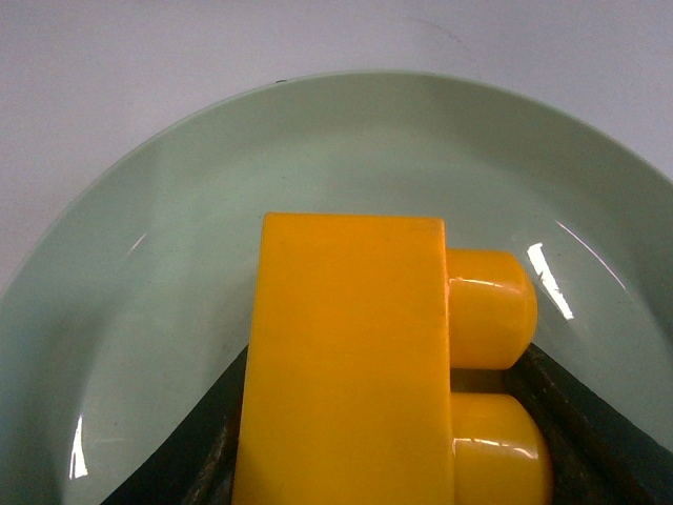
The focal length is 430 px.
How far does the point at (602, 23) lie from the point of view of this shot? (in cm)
Approx. 15.3 centimetres

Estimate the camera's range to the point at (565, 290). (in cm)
Approx. 11.3 centimetres

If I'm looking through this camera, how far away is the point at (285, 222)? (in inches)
Approx. 3.1 inches

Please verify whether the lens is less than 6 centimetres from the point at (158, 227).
No

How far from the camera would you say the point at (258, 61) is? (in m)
Approx. 0.145 metres

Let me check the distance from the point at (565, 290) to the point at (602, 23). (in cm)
Approx. 10.9 centimetres

